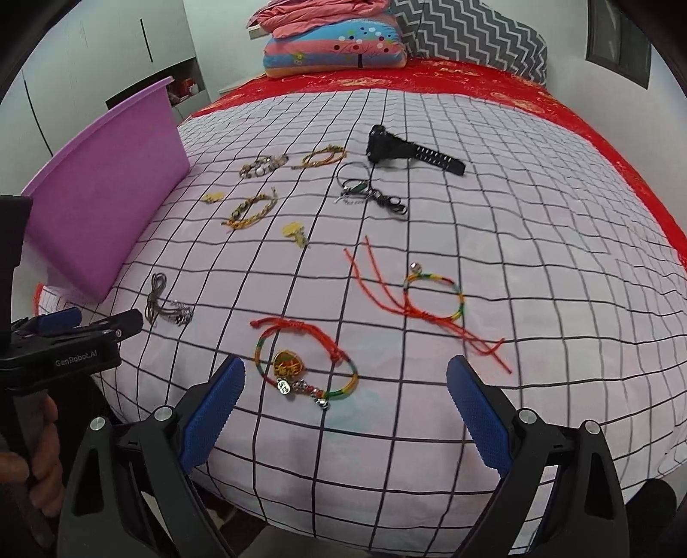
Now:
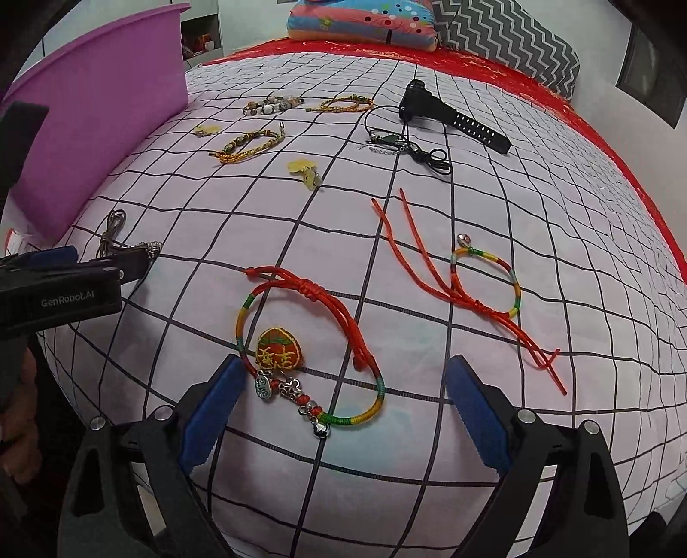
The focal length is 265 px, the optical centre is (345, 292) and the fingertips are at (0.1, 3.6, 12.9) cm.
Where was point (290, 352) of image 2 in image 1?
[296, 364]
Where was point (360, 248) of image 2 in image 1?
[337, 287]
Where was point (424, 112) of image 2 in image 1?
[387, 155]
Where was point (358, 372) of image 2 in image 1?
[341, 367]
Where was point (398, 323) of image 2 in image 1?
[366, 334]
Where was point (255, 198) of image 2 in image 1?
[263, 259]
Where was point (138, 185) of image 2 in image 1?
[168, 251]
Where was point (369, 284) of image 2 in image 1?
[345, 310]
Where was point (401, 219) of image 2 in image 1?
[366, 261]
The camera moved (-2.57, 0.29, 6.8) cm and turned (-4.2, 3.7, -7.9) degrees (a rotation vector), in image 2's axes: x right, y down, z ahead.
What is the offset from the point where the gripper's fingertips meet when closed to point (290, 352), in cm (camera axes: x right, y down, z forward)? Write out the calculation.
Same point in image 1: (296, 364)
Lens distortion: too large to triangulate
Estimated depth ≈ 10.7 cm
Right of the camera = (x − centre x) × depth / focal length = (290 − 345) × 10.7 / 265 = -2.2 cm
Down from the camera = (y − centre y) × depth / focal length = (352 − 292) × 10.7 / 265 = 2.4 cm
From the fingertips = (right, down, depth) − fingertips = (-2.2, 2.4, 10.7) − (0.1, 3.6, 12.9) = (-2.3, -1.2, -2.2) cm
If I closed now, would that point be between the fingertips? maybe
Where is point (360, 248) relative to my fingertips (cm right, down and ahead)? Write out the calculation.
Same point in image 1: (337, 287)
Lens distortion: small
With the camera's turn undone = (337, 287) rotated by (4.2, -3.7, 7.9) degrees = (322, 265)
Parallax in x = 322 − 360 = -38 px
Pixels from centre = 322 − 345 = -23 px
Depth = (focal length × move right − pixels from centre × move ahead) / parallax = (265 × (-2.57) − (-23) × 6.8) / (-38) = (-681.05 − (-156.4)) / (-38) = -524.65 / (-38) = 13.8 cm
Right of the camera = (x − centre x) × depth / focal length = (360 − 345) × 13.8 / 265 = 0.8 cm
Down from the camera = (y − centre y) × depth / focal length = (248 − 292) × 13.8 / 265 = -2.3 cm
From the fingertips = (right, down, depth) − fingertips = (0.8, -2.3, 13.8) − (0.1, 3.6, 12.9) = (0.7, -5.9, 0.9) cm
If I closed now, would that point be between the fingertips? no
